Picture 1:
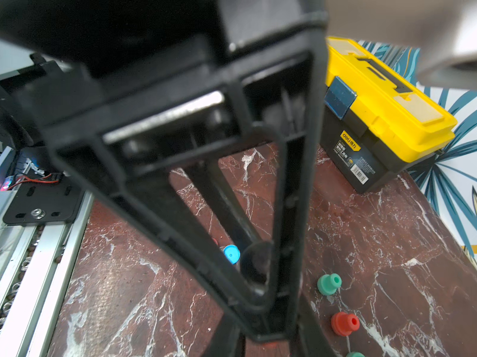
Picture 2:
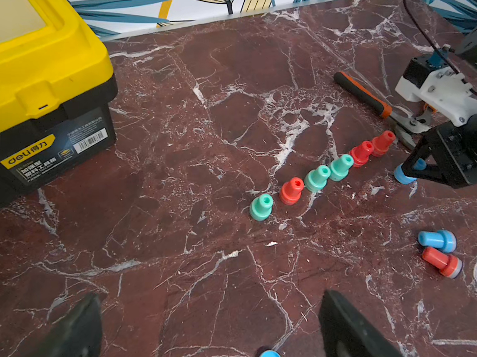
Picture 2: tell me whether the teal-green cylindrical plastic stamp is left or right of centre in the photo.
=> Right.
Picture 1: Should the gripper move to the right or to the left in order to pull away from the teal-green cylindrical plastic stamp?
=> Left.
